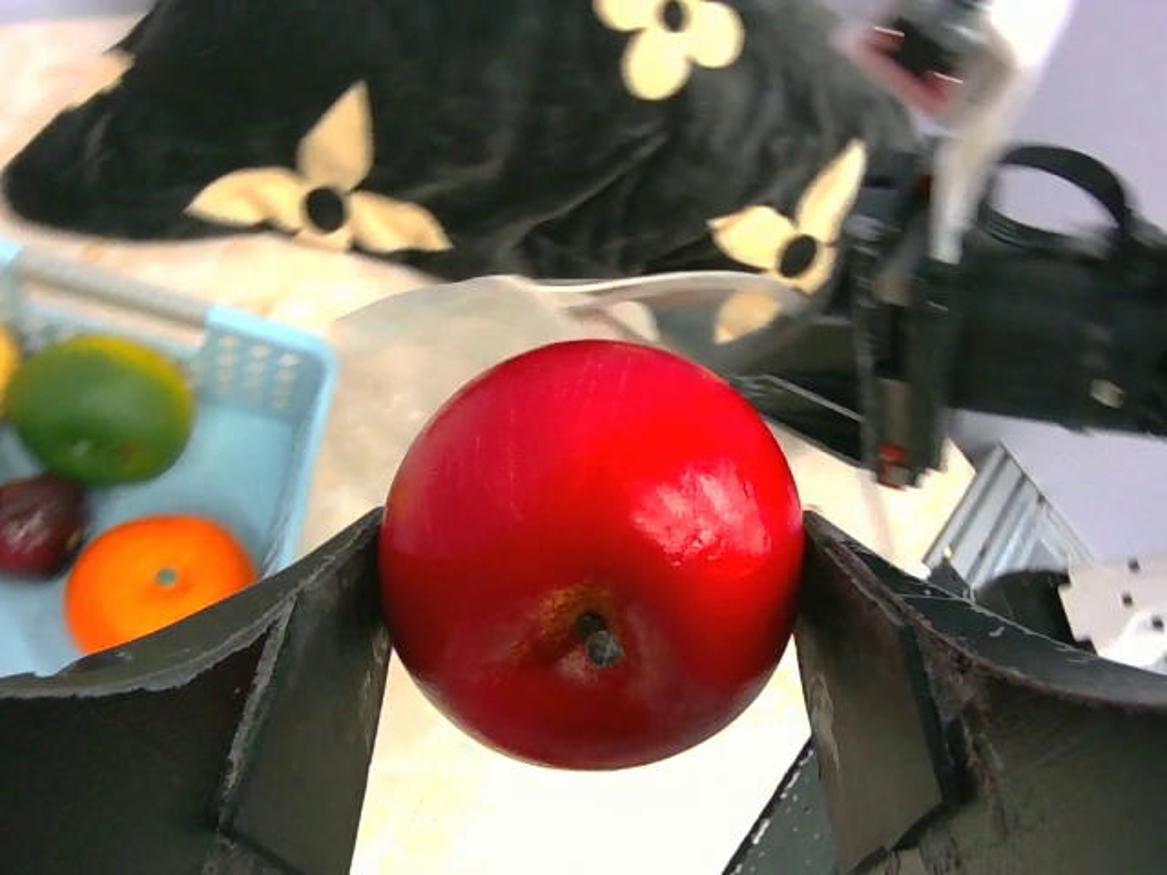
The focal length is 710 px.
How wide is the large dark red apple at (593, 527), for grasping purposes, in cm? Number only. 7.0
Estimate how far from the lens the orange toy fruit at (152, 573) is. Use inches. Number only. 12.2
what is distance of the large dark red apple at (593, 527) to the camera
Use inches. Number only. 4.1
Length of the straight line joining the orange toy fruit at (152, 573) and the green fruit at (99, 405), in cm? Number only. 8.2
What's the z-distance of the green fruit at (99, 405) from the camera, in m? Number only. 0.323
